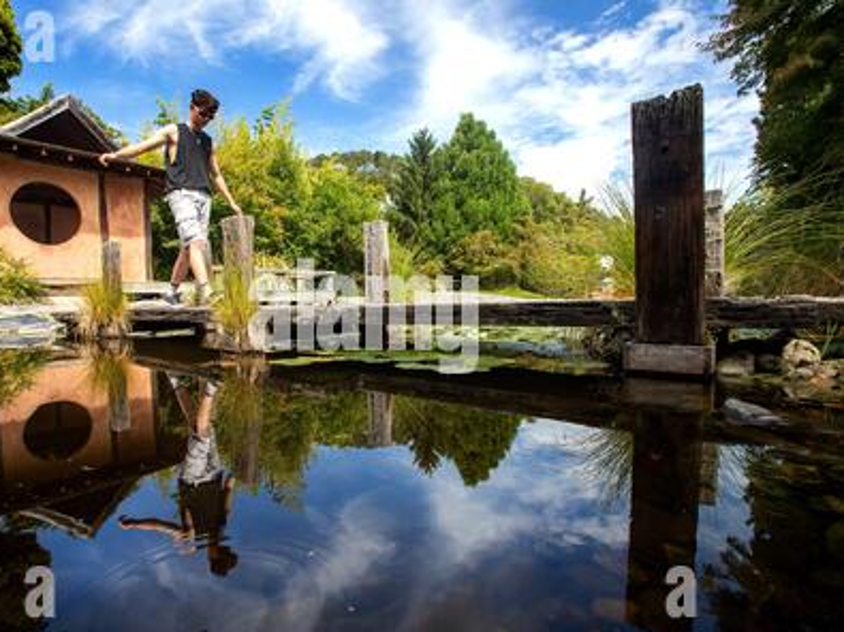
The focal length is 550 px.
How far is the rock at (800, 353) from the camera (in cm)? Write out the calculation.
Edge pixels: (781, 355), (821, 355)
Real span ≈ 23.6 cm
Apparent span = 821 − 781 = 40 px
Distance from the camera = focal length × real span / apparent span = 550 × 23.6 / 40 = 324.5 cm
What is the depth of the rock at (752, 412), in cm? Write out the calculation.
Edge pixels: (722, 405), (783, 422)
Real span ≈ 25.1 cm
Apparent span = √((783 − 722)² + (422 − 405)²) = 63 px
Distance from the camera = focal length × real span / apparent span = 550 × 25.1 / 63 = 219.1 cm
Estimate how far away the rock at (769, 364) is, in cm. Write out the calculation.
Edge pixels: (754, 364), (780, 364)
Real span ≈ 16.2 cm
Apparent span = 780 − 754 = 26 px
Distance from the camera = focal length × real span / apparent span = 550 × 16.2 / 26 = 342.7 cm
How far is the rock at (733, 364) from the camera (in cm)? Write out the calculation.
Edge pixels: (716, 364), (754, 364)
Real span ≈ 23.4 cm
Apparent span = 754 − 716 = 38 px
Distance from the camera = focal length × real span / apparent span = 550 × 23.4 / 38 = 338.7 cm
